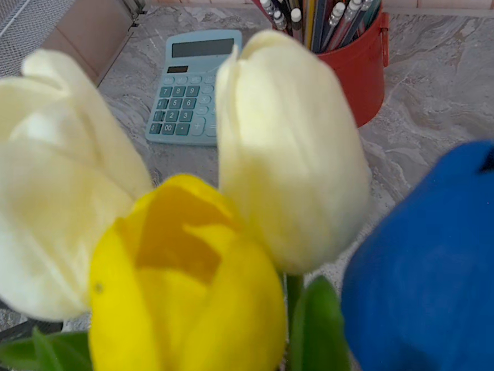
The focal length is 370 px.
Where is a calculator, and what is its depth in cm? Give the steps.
Location: (182, 122)
Endpoints: (181, 144), (207, 30)
Span in the image = sqrt((207 - 181)^2 + (144 - 30)^2) = 117 px
Actual span ≈ 15.8 cm
Depth = focal length * actual span / span in the image = 370 * 15.8 / 117 = 50.0 cm
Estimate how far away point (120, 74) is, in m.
0.614
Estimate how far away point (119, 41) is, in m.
0.715
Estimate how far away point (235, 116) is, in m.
0.078
